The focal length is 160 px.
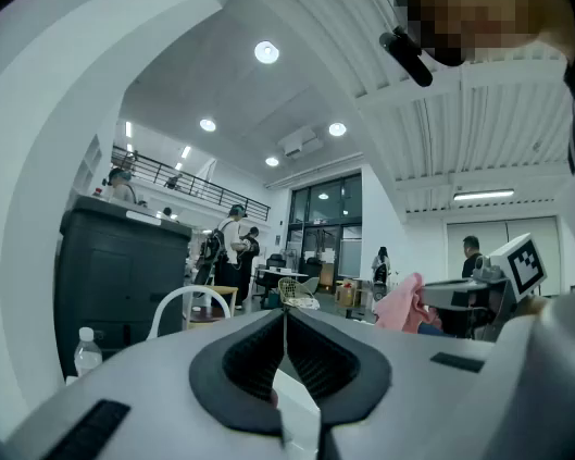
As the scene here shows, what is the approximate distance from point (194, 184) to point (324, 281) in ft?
19.60

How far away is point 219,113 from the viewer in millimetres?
3990

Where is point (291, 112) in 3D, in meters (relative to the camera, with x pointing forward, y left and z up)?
(3.961, -0.135, 3.252)

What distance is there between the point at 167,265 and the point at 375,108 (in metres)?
2.19

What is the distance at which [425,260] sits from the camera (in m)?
3.59

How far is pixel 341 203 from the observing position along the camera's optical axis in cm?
590.7

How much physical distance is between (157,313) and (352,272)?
5.50 meters

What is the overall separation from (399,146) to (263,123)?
12.880 feet

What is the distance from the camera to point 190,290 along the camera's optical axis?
376 mm

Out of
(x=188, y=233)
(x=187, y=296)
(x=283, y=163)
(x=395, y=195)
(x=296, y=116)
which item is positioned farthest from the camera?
(x=283, y=163)

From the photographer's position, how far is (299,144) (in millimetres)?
4961

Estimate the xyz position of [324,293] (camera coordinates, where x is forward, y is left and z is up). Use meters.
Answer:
(5.346, -1.267, -2.159)

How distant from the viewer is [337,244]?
5.62 metres

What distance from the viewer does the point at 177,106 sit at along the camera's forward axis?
11.469 feet

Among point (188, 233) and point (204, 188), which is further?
point (204, 188)

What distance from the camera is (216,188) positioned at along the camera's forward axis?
6147mm

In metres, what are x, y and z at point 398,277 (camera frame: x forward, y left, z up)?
(3.799, -2.934, -1.267)

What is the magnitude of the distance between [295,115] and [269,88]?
107.1 cm

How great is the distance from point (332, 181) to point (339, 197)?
2.743 feet

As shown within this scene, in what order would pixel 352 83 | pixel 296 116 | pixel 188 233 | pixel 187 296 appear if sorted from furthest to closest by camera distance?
pixel 296 116
pixel 352 83
pixel 187 296
pixel 188 233

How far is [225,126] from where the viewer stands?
4.48 m

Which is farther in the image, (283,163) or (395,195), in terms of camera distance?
(283,163)

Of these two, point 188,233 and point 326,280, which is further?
point 326,280
